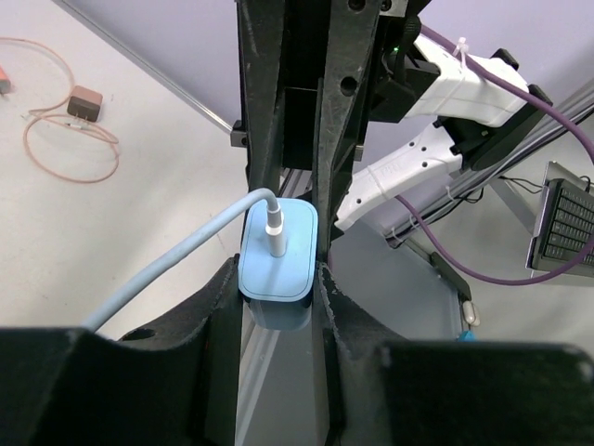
Q1. Not the pixel distance, the real one: how far is the point at x=56, y=384 from the point at x=88, y=218?
A1. About 512 mm apart.

Q2. Not the pixel distance, the real one: how far is the point at x=347, y=410 from the point at x=187, y=281?
A2. About 487 mm apart.

Q3. Not the pixel distance, the real one: how far is the point at x=138, y=219 from the point at x=576, y=242?
A3. About 706 mm apart.

